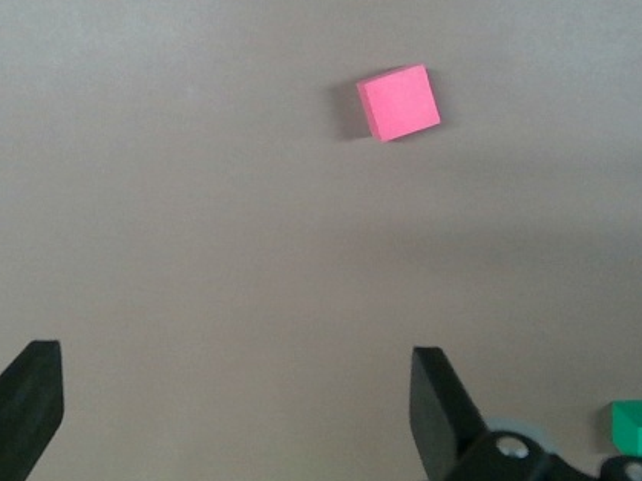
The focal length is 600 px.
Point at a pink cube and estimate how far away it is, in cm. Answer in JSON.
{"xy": [397, 98], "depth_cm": 57.0}
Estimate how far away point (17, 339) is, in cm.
66.7
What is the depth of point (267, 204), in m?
0.641
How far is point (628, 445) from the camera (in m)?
0.634
